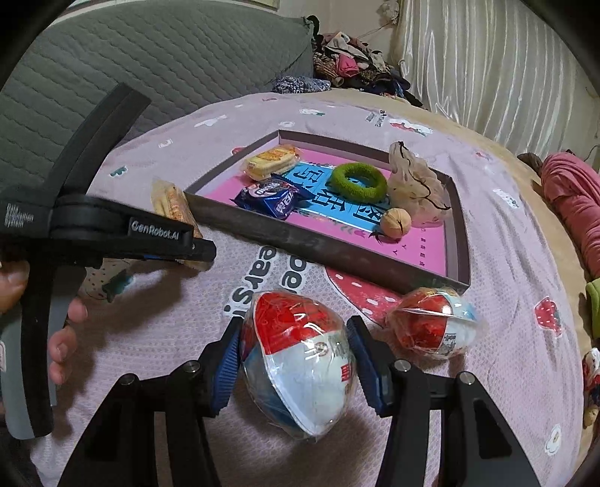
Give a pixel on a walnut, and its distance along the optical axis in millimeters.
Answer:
(396,222), 206 millimeters

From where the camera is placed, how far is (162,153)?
0.36 meters

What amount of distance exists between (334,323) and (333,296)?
0.08 m

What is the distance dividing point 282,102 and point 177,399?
0.79 m

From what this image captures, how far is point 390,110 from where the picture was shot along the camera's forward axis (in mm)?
753

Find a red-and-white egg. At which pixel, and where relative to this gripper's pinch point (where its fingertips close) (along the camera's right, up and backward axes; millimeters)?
(300,360), offset (0, 0, 49)

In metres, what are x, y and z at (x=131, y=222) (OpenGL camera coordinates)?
(-0.068, 0.016, -0.076)

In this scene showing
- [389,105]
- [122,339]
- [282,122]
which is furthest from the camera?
[389,105]

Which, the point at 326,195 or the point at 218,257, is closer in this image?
the point at 218,257

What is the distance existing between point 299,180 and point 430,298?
22.7cm

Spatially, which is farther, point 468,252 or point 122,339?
point 468,252

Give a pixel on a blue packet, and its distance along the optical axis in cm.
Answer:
[272,197], 21.8 cm

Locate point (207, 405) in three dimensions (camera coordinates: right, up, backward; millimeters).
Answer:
(-29, -46, -60)

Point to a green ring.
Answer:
(358, 182)

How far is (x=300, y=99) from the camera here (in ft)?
2.21

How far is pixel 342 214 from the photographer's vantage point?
0.812 ft

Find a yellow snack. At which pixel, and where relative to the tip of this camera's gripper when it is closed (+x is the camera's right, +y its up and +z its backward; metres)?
(271, 162), offset (-0.035, 0.164, -0.145)

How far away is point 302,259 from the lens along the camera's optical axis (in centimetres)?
20.8

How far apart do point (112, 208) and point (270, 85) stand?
1232mm

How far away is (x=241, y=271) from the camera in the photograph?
0.20 m

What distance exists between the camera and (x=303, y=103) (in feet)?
2.00

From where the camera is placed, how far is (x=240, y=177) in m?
0.30
